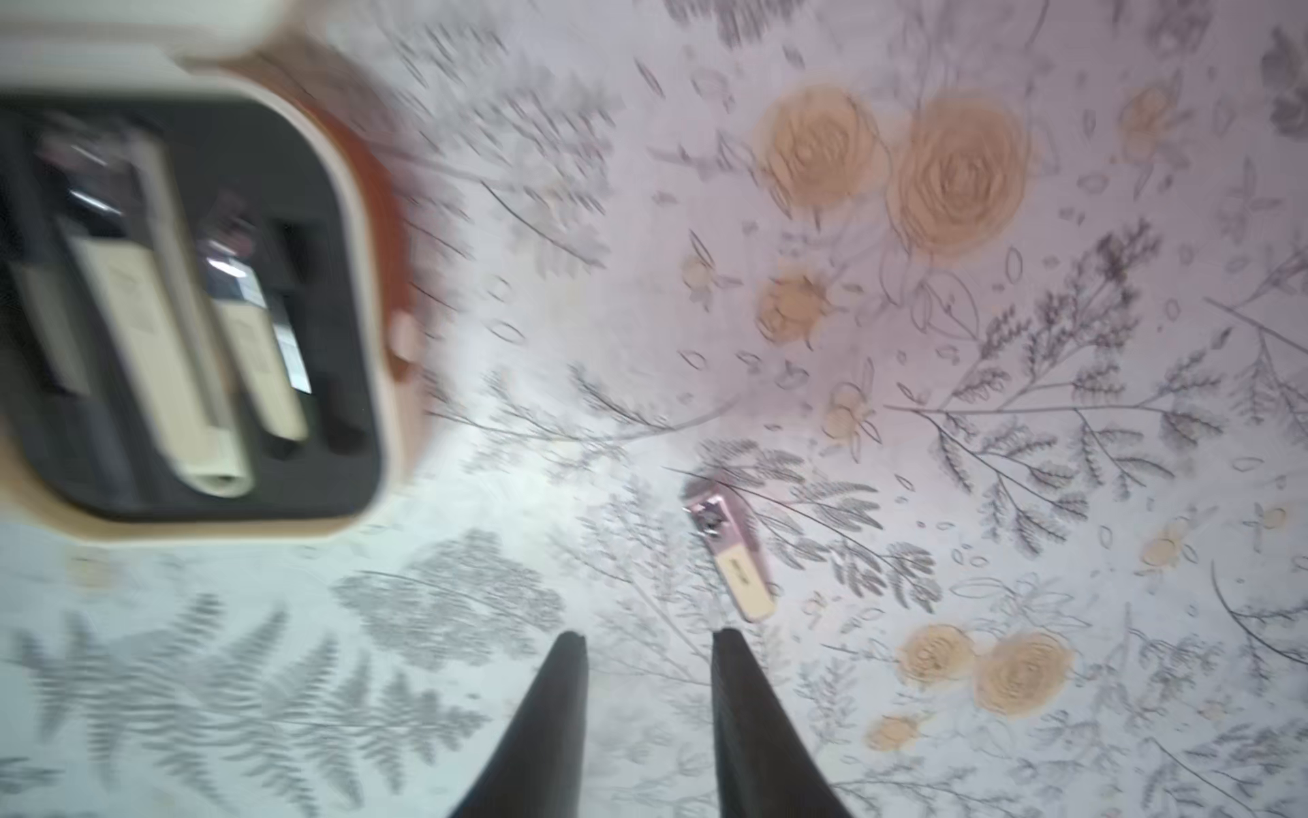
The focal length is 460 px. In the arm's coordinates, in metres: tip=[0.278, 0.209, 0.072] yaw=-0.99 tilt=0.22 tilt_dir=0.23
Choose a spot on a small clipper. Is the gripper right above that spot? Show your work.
Small clipper: pixel (719, 523)
Where the gripper would land: (635, 515)
Gap right in the image ≈ 0.026 m
Gap up in the image ≈ 0.001 m
Image right, in the arm's axes = (cos(yaw), sin(yaw)) = (cos(-0.99), sin(-0.99)) = (0.549, -0.836)
Image up, in the arm's axes = (-sin(yaw), cos(yaw)) = (0.836, 0.549)
Move = gap right × image right + gap up × image up = 0.026 × (0.549, -0.836) + 0.001 × (0.836, 0.549) = (0.015, -0.021) m
Goal = tip + move = (0.278, 0.209) + (0.015, -0.021) = (0.293, 0.188) m
Length of the move = √(0.015² + (-0.021)²) = 0.026 m
Lined up (within 0.02 m)? 0.026 ≥ 0.02, so no
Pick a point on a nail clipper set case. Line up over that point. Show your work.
Nail clipper set case: pixel (211, 376)
Where the gripper would land: (635, 515)
Gap right in the image ≈ -0.113 m
Gap up in the image ≈ 0.049 m
Image right, in the arm's axes = (cos(yaw), sin(yaw)) = (cos(-0.99), sin(-0.99)) = (0.549, -0.836)
Image up, in the arm's axes = (-sin(yaw), cos(yaw)) = (0.836, 0.549)
Move = gap right × image right + gap up × image up = -0.113 × (0.549, -0.836) + 0.049 × (0.836, 0.549) = (-0.021, 0.121) m
Goal = tip + move = (0.278, 0.209) + (-0.021, 0.121) = (0.257, 0.330) m
Length of the move = √((-0.021)² + 0.121²) = 0.123 m
Lined up to begin with (within 0.02 m)? 0.123 ≥ 0.02, so no
